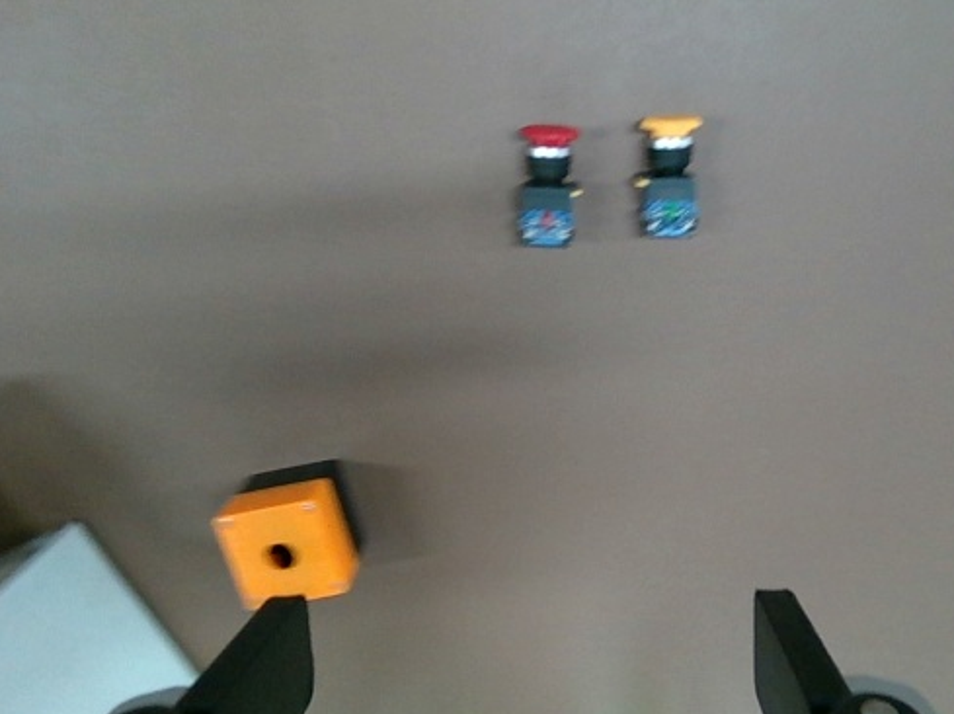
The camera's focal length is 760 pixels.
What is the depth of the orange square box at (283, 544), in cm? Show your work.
Physical size ~ 8.7 cm
Edges: (224, 557), (352, 531)
Size in the image = sqrt((352 - 224)**2 + (557 - 531)**2) = 131 px
Distance from the camera = focal length * physical size / size in the image = 760 * 8.7 / 131 = 50.5 cm
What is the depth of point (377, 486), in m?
0.58
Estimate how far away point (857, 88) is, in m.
0.50
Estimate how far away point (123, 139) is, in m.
0.50
